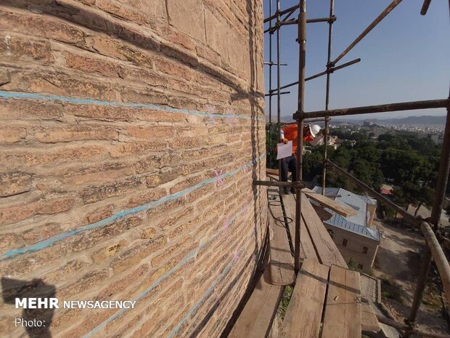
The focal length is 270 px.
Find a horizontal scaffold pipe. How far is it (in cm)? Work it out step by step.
Pixel: (376, 109)
Endpoints: (293, 116), (448, 102)
Apparent size = sqrt((448 - 293)^2 + (116 - 102)^2) = 156 px
Actual size: about 134.8 cm
Depth = focal length * actual size / apparent size = 270 * 134.8 / 156 = 233.3 cm
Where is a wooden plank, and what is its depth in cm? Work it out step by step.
Pixel: (279, 250)
Endpoints: (275, 206), (283, 284)
Apparent size = sqrt((283 - 275)^2 + (284 - 206)^2) = 78 px
Actual size: about 88.3 cm
Depth = focal length * actual size / apparent size = 270 * 88.3 / 78 = 305.7 cm
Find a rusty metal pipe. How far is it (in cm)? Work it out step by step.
Pixel: (434, 215)
Endpoints: (412, 324), (449, 104)
Apparent size = sqrt((449 - 412)^2 + (324 - 104)^2) = 223 px
Actual size: about 186.7 cm
Depth = focal length * actual size / apparent size = 270 * 186.7 / 223 = 226.0 cm
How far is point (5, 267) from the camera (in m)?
1.812
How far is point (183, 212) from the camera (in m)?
2.279
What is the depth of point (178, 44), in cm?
219.1
